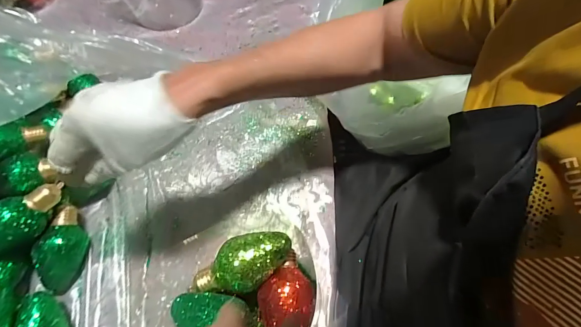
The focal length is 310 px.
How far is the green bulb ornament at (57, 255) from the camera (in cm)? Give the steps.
Endpoints: (70, 204), (57, 295)
Actual span ≈ 11.0 cm
Span in pixels = √((70 - 57)² + (295 - 204)²) = 92 px
Distance = focal length · actual span / span in pixels = 310 · 11.0 / 92 = 37.1 cm
